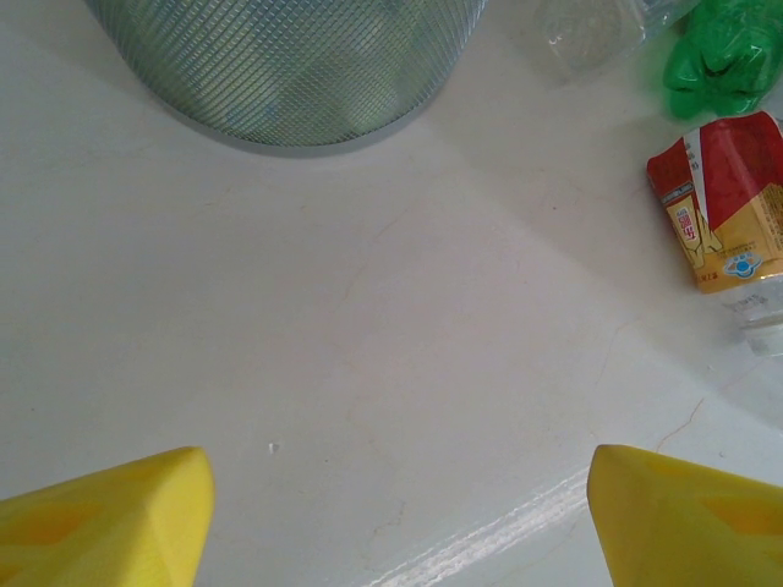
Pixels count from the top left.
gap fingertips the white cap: 0.266 m
